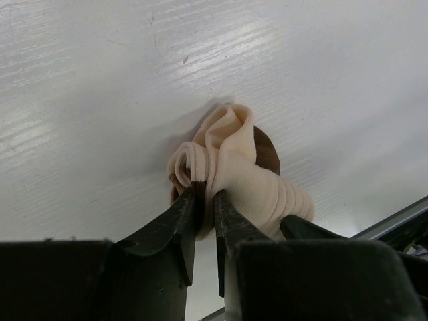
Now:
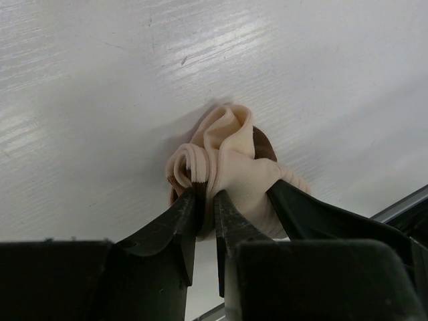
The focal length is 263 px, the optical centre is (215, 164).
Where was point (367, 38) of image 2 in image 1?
[370, 39]
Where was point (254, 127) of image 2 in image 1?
[255, 127]
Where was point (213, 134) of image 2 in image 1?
[214, 134]
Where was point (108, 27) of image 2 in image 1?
[111, 25]
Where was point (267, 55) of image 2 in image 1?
[268, 54]
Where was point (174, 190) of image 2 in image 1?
[175, 188]
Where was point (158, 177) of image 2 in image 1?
[160, 175]
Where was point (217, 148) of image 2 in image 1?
[218, 147]
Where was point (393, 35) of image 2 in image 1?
[397, 37]
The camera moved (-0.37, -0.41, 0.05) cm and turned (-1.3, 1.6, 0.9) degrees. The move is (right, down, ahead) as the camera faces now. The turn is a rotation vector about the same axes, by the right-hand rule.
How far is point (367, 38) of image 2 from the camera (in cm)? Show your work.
Same point in image 1: (370, 39)
Lens distortion: small
Without the rotation = (370, 39) rotated by (1.3, -1.6, -0.9) degrees = (360, 31)
Parallax in x = 360 - 367 = -7 px, too small to triangulate
Estimated depth ~ 16.1 cm
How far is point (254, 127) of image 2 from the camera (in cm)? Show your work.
Same point in image 1: (255, 127)
Lens distortion: small
Without the rotation = (255, 127) rotated by (1.3, -1.6, -0.9) degrees = (247, 120)
Parallax in x = 247 - 254 = -7 px, too small to triangulate
Estimated depth ~ 16.3 cm
